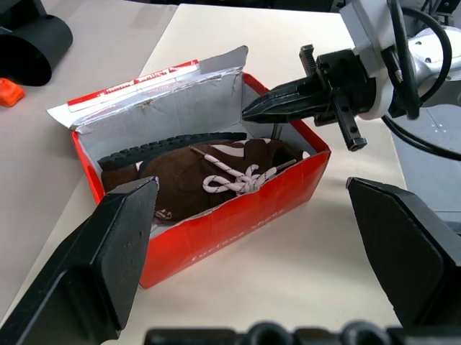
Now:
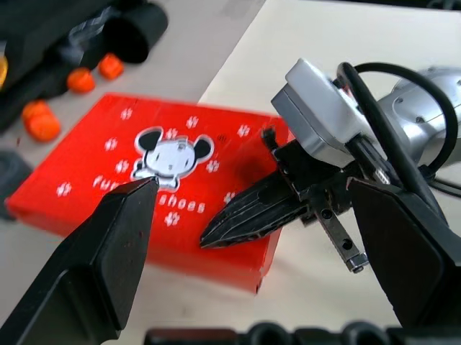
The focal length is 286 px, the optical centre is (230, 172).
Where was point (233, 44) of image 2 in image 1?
[147, 56]
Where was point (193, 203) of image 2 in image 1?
hidden
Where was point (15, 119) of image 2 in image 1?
out of view
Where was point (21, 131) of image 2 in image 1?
out of view
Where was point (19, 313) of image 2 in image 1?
on the gripper
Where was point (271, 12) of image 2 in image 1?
[183, 21]
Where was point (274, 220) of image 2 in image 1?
moved
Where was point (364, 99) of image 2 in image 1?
moved
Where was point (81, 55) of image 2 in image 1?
out of view
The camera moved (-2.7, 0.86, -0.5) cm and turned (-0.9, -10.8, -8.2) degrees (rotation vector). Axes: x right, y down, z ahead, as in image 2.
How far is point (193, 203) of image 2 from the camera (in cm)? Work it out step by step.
Match in image 1: hidden, so can't triangulate
Depth by eye ≈ 22.0 cm
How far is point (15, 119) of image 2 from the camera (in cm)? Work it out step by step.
Match in image 1: out of view, so can't triangulate
Depth by eye ≈ 40.6 cm
